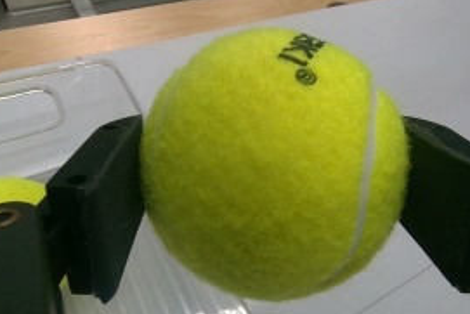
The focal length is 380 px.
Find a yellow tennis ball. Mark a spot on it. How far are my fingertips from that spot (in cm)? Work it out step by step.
Where the fingertips would meet: at (261, 159), depth: about 10.8 cm
Yellow tennis ball: at (273, 158), depth: about 6.2 cm
Ahead = object depth - fingertip depth = 6.2 - 10.8 = -4.6 cm
Right of the fingertips: about 0.0 cm
Down from the fingertips: about 0.2 cm
Total distance = sqrt(ahead^2 + right^2 + down^2) = sqrt((-4.6)^2 + 0.0^2 + 0.2^2) = 4.6 cm
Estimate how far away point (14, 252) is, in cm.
6.4
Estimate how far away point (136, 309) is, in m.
0.204
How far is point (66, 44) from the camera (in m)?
0.388
